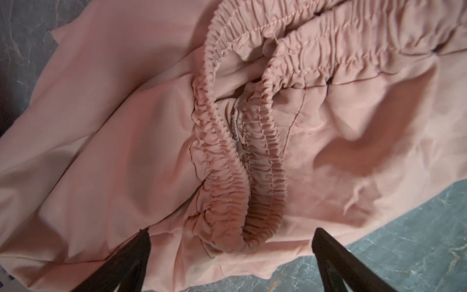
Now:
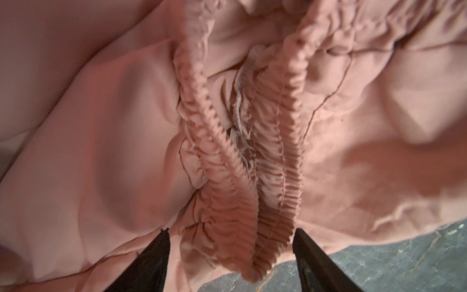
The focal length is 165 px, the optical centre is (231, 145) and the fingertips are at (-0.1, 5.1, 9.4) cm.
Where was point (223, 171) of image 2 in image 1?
[222, 159]
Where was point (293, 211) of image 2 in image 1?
[282, 203]
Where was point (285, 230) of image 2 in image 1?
[275, 220]
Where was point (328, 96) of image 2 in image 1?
[296, 115]
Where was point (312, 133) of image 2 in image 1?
[290, 144]
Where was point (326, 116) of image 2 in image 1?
[298, 131]
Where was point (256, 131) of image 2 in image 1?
[248, 134]
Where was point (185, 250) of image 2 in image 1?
[187, 237]
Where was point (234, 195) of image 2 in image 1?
[231, 181]
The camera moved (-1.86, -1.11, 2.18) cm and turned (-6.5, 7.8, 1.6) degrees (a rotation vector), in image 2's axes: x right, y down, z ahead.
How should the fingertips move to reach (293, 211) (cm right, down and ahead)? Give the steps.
Match in image 1: (282, 203)
Lens distortion: small
Corrected for the turn = (282, 203) rotated by (6.5, -7.8, -1.6) degrees = (258, 180)
Parallax in x = 258 - 293 = -35 px
Pixels from centre = 258 - 231 = 27 px
Depth = (focal length * move right - pixels from centre * move ahead) / parallax = (165 * (-1.86) - 27 * 2.18) / (-35) = (-306.9 - 58.86) / (-35) = -365.76 / (-35) = 10.5 cm
Right of the camera: about 4.0 cm
Down from the camera: about 4.0 cm
Offset = (right, down, depth) - fingertips = (4.0, 4.0, 10.5) - (-0.1, 5.1, 9.4) = (4.1, -1.1, 1.1) cm
Between the fingers? maybe
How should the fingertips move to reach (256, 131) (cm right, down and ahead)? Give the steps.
Match in image 1: (248, 134)
Lens distortion: small
Corrected for the turn = (248, 134) rotated by (6.5, -7.8, -1.6) degrees = (225, 115)
Parallax in x = 225 - 256 = -31 px
Pixels from centre = 225 - 231 = -6 px
Depth = (focal length * move right - pixels from centre * move ahead) / parallax = (165 * (-1.86) - (-6) * 2.18) / (-31) = (-306.9 - (-13.08)) / (-31) = -293.82 / (-31) = 9.5 cm
Right of the camera = (x - centre x) * depth / focal length = (256 - 231) * 9.5 / 165 = 1.4 cm
Down from the camera = (y - centre y) * depth / focal length = (131 - 145) * 9.5 / 165 = -0.8 cm
Offset = (right, down, depth) - fingertips = (1.4, -0.8, 9.5) - (-0.1, 5.1, 9.4) = (1.5, -5.9, 0.1) cm
Between the fingers? no
